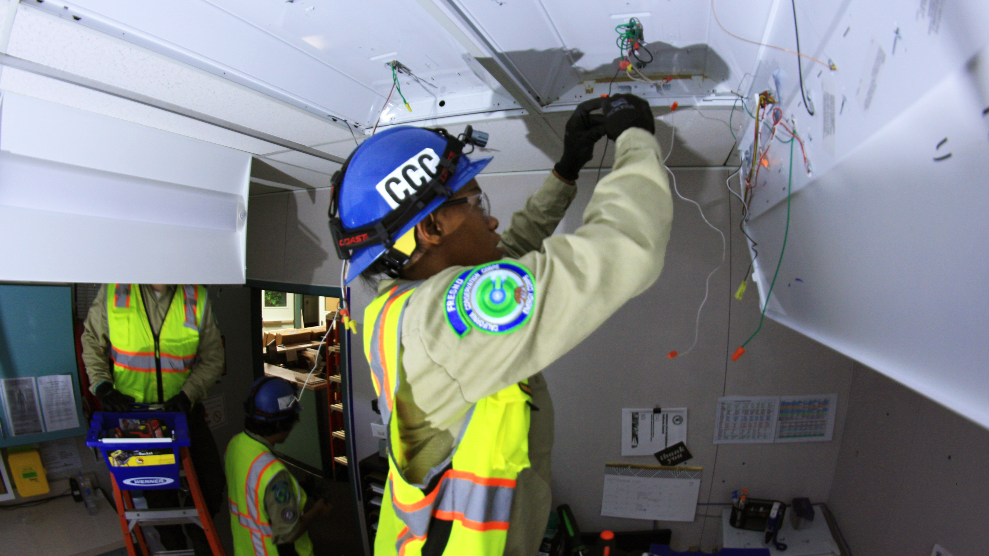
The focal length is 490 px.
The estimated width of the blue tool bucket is 329 mm.
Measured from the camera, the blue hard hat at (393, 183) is 865 mm away.
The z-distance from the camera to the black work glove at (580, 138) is 1003 mm.
